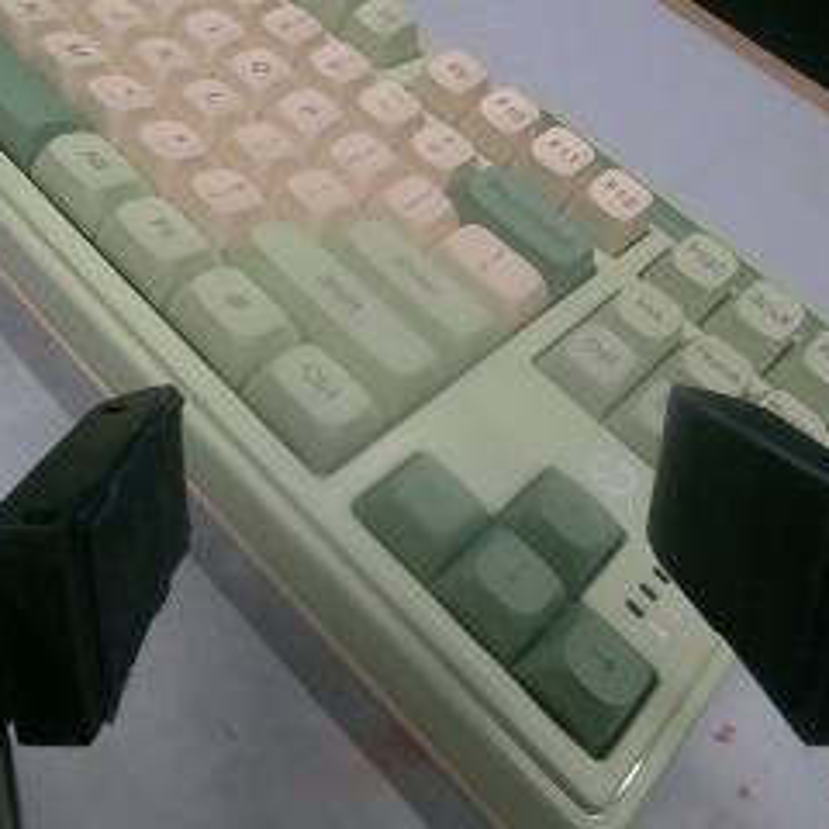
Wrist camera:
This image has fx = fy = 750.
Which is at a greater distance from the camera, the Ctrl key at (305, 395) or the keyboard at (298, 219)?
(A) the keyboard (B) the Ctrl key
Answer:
(A)
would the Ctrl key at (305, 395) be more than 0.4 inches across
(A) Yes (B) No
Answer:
(A)
